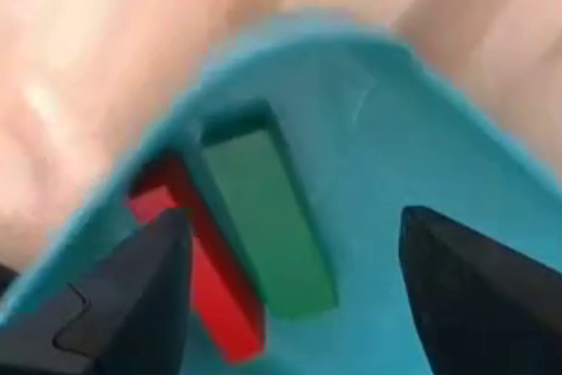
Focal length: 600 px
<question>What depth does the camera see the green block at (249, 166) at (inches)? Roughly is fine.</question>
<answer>8 in or so.</answer>
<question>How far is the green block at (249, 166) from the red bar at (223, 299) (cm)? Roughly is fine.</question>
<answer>About 5 cm apart.</answer>
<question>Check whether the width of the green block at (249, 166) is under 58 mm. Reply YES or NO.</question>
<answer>YES</answer>
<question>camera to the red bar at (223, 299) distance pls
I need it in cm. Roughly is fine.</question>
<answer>21 cm or so.</answer>
